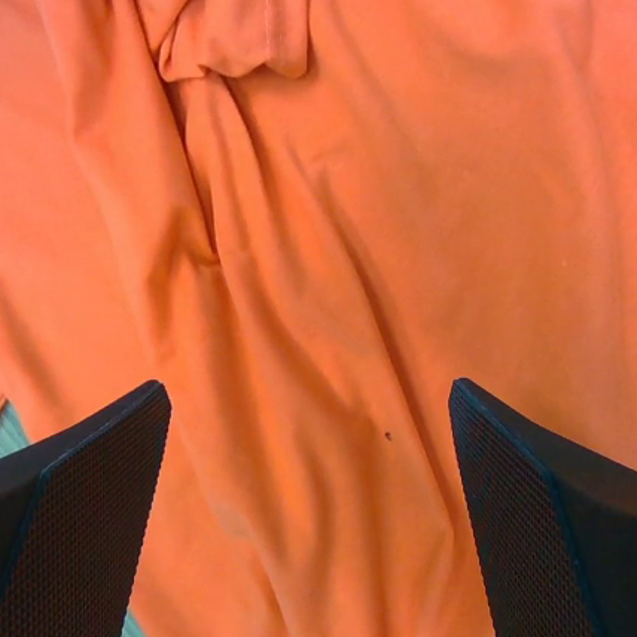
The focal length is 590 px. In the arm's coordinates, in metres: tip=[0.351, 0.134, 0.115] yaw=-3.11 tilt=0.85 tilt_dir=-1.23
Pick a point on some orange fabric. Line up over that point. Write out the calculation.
Orange fabric: at (302, 194)
Going straight down, the gripper lands at: (392, 346)
Gap right in the picture ≈ -0.038 m
Gap up in the picture ≈ 0.064 m
Picture right, in the arm's axes = (cos(yaw), sin(yaw)) = (cos(-3.11), sin(-3.11)) = (-1.000, -0.032)
Picture up, in the arm's axes = (-sin(yaw), cos(yaw)) = (0.032, -1.000)
Move = gap right × picture right + gap up × picture up = -0.038 × (-1.000, -0.032) + 0.064 × (0.032, -1.000) = (0.040, -0.063) m
Target = tip + move = (0.351, 0.134) + (0.040, -0.063) = (0.391, 0.071) m
Distance to move = √(0.040² + (-0.063)²) = 0.075 m
Lined up before the move (within 0.02 m)? 0.075 ≥ 0.02, so no
